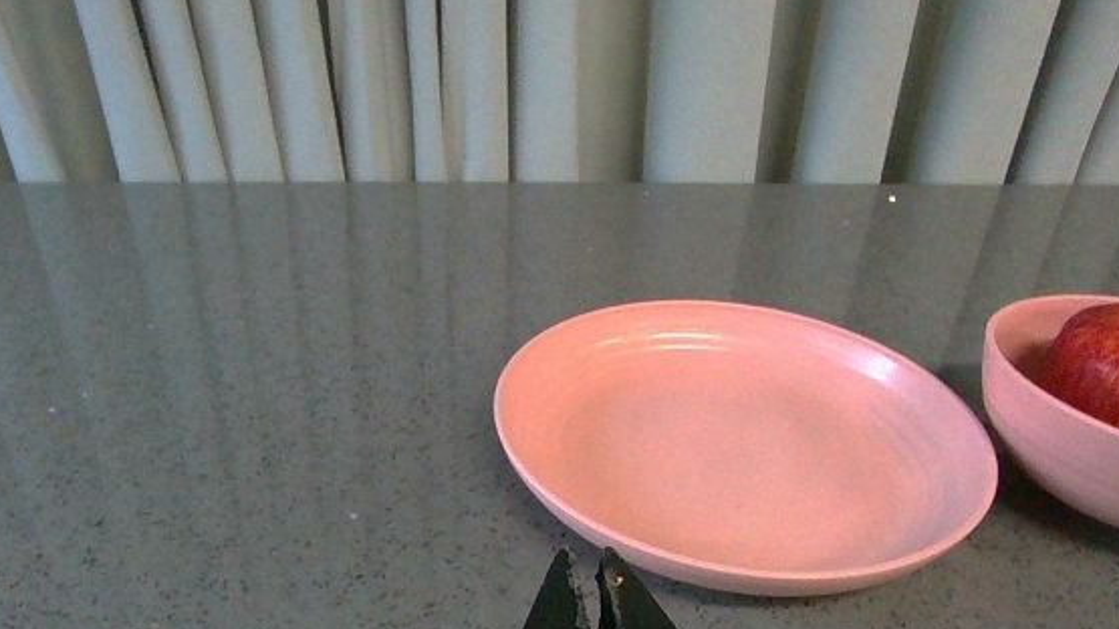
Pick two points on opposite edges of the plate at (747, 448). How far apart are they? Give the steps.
True size ≈ 18.6 cm
Edges: (496, 387), (987, 509)
Size in pixels = √((987 − 496)² + (509 − 387)²) = 506 px
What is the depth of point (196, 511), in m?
0.32
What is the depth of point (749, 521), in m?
0.30
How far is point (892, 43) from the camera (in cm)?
62.4
